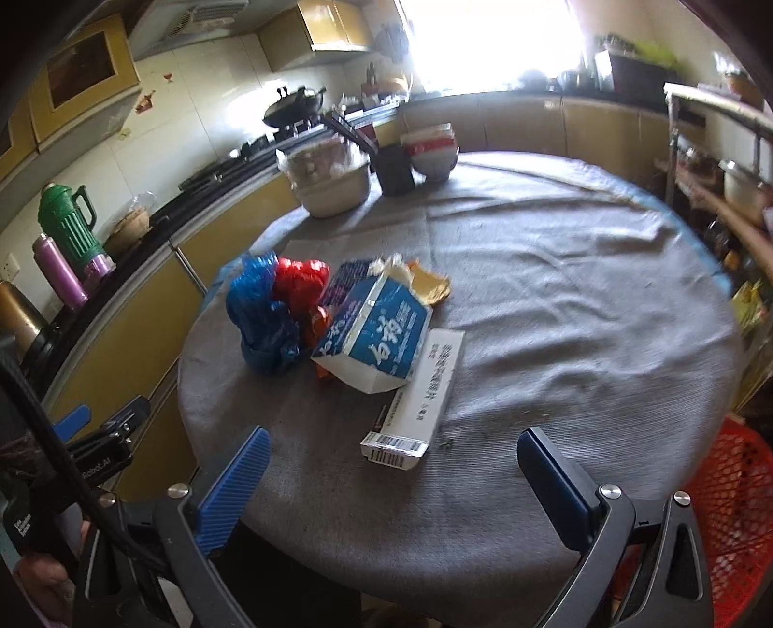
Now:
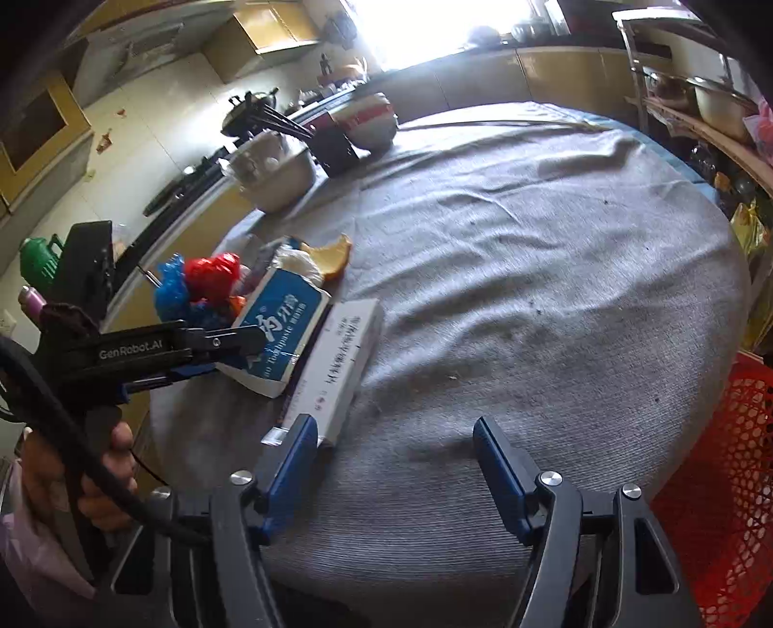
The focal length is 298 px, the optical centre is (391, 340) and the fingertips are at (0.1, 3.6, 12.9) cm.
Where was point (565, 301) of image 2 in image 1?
[620, 365]
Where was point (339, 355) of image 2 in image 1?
[435, 375]
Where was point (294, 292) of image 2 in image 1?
[406, 301]
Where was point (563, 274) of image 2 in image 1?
[619, 343]
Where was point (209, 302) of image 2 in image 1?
[287, 305]
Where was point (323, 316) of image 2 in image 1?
[426, 333]
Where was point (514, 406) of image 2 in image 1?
[588, 439]
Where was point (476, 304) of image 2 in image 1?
[557, 359]
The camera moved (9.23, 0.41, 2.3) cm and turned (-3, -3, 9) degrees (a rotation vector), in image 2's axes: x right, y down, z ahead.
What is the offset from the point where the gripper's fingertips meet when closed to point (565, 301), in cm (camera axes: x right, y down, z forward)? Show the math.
Match in image 1: (620, 365)
Lens distortion: too large to triangulate
Estimated depth ≈ 15.5 cm
Right of the camera ≈ 10.4 cm
Down from the camera ≈ -2.3 cm
From the fingertips = (right, down, depth) − fingertips = (10.4, -2.3, 15.5) − (0.1, 3.6, 12.9) = (10.3, -5.9, 2.6) cm
If I closed now, would that point be between the fingertips? no
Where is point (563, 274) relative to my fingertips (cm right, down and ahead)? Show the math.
Match in image 1: (619, 343)
Lens distortion: too large to triangulate
Estimated depth ≈ 16.7 cm
Right of the camera ≈ 11.2 cm
Down from the camera ≈ -4.3 cm
From the fingertips = (right, down, depth) − fingertips = (11.2, -4.3, 16.7) − (0.1, 3.6, 12.9) = (11.1, -7.9, 3.8) cm
If I closed now, would that point be between the fingertips? no
